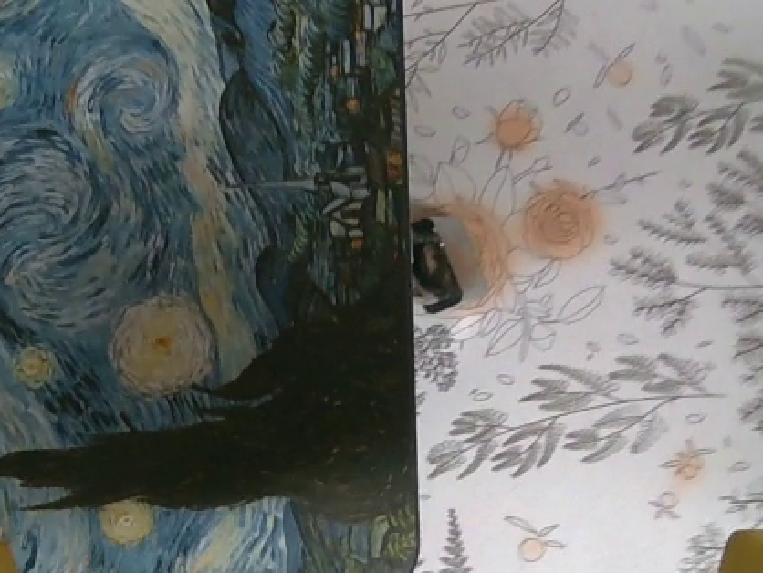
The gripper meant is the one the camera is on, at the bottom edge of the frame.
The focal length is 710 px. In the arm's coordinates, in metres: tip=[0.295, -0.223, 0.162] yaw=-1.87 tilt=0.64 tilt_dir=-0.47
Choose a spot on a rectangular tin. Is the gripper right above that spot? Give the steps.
Rectangular tin: at (130, 254)
Where the gripper would land: (329, 512)
Offset right in the picture ≈ -0.046 m
Offset up in the picture ≈ 0.060 m
Picture right, in the arm's axes = (cos(yaw), sin(yaw)) = (cos(-1.87), sin(-1.87)) = (-0.295, -0.956)
Picture up, in the arm's axes = (-sin(yaw), cos(yaw)) = (0.956, -0.295)
Move = offset right × picture right + offset up × picture up = -0.046 × (-0.295, -0.956) + 0.060 × (0.956, -0.295) = (0.071, 0.026) m
New position = tip + move = (0.295, -0.223) + (0.071, 0.026) = (0.366, -0.197) m
Length of the move = √(0.071² + 0.026²) = 0.076 m
Lined up (within 0.02 m)? 0.076 ≥ 0.02, so no
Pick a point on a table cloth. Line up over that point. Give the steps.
Table cloth: at (678, 289)
Where the gripper would land: (329, 512)
Offset right in the picture ≈ 0.134 m
Offset up in the picture ≈ 0.068 m
Picture right, in the arm's axes = (cos(yaw), sin(yaw)) = (cos(-1.87), sin(-1.87)) = (-0.295, -0.956)
Picture up, in the arm's axes = (-sin(yaw), cos(yaw)) = (0.956, -0.295)
Move = offset right × picture right + offset up × picture up = 0.134 × (-0.295, -0.956) + 0.068 × (0.956, -0.295) = (0.025, -0.148) m
New position = tip + move = (0.295, -0.223) + (0.025, -0.148) = (0.320, -0.371) m
Length of the move = √(0.025² + (-0.148)²) = 0.150 m
Lined up before the move (within 0.02 m)? 0.150 ≥ 0.02, so no
